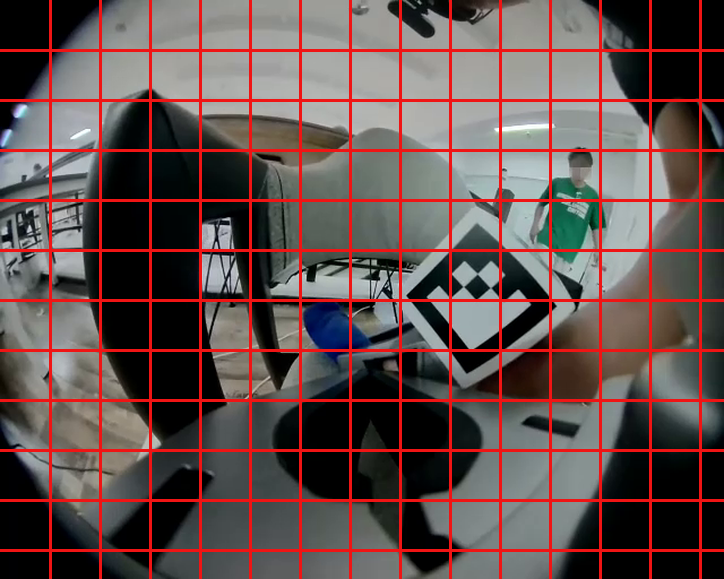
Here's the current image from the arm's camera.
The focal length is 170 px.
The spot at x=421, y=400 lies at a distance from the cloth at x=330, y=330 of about 140 mm.
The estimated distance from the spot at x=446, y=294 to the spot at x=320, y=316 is 167 mm.
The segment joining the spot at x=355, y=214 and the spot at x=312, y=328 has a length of 188 mm.
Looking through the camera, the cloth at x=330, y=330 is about 190 mm away.
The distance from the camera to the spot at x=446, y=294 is 79 mm.
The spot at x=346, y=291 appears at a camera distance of 1107 mm.
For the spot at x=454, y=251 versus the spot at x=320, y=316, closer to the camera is the spot at x=454, y=251.
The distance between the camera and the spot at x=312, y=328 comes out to 203 mm.
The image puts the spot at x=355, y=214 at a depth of 264 mm.
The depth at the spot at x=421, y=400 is 64 mm.
